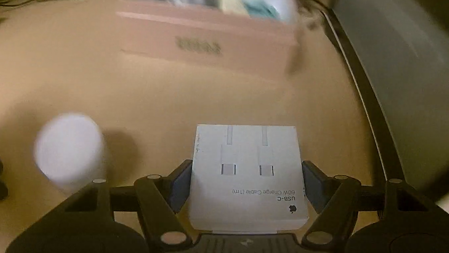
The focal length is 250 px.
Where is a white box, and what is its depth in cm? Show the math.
Position in the image: (246, 183)
Endpoints: (191, 178), (302, 180)
Apparent size = √((302 − 191)² + (180 − 178)²) = 111 px
Real size ≈ 5.4 cm
Distance from the camera = focal length × real size / apparent size = 250 × 5.4 / 111 = 12.2 cm
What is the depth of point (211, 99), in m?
0.241
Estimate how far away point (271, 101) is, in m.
0.253
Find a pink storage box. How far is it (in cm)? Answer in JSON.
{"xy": [193, 33], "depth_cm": 24.6}
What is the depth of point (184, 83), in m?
0.249
